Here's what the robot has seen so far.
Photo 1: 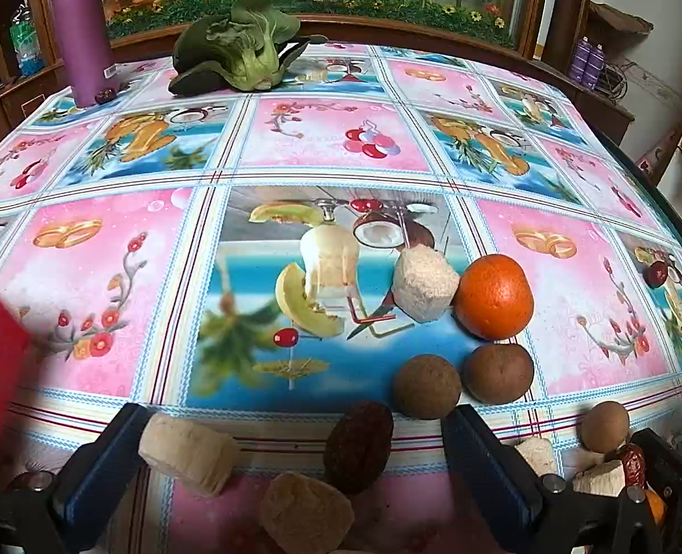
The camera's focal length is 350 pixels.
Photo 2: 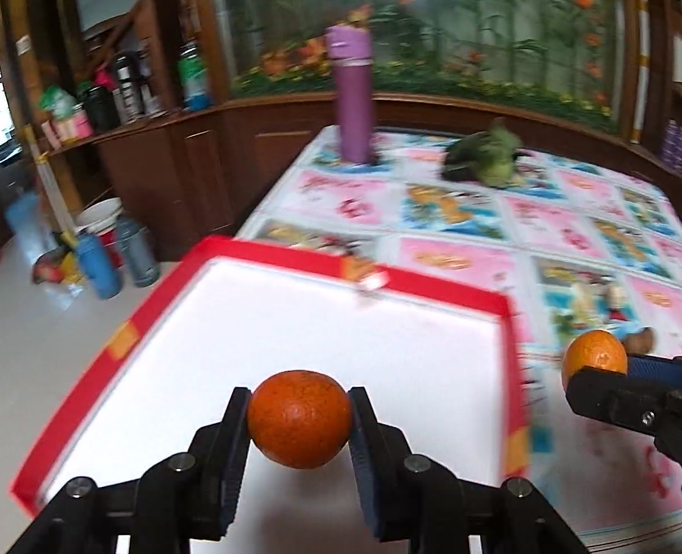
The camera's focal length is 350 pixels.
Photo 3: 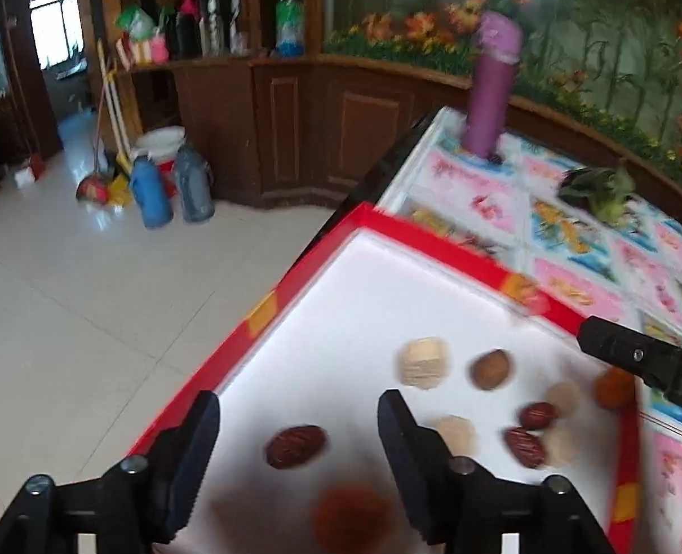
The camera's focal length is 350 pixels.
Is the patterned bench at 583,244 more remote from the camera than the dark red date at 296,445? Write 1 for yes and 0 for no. 1
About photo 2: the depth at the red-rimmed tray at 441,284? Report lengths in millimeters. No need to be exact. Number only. 250
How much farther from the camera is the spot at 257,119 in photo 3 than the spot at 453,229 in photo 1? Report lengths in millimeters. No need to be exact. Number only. 1098
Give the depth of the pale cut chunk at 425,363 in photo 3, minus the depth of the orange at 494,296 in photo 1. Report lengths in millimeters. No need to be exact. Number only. 56
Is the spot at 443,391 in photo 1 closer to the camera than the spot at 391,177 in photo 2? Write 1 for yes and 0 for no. 1
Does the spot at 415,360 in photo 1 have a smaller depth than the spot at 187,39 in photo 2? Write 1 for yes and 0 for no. 1
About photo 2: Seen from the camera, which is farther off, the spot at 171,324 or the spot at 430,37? spot at 430,37
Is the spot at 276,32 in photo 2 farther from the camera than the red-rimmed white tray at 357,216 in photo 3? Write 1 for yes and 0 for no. 1
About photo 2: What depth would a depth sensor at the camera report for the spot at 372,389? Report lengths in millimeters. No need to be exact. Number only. 203
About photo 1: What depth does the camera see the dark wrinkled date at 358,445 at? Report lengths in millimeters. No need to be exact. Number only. 89
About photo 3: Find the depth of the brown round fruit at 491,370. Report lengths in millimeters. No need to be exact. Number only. 180
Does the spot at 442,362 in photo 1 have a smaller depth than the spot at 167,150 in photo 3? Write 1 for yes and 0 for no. 1
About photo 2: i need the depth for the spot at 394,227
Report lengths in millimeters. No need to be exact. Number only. 366
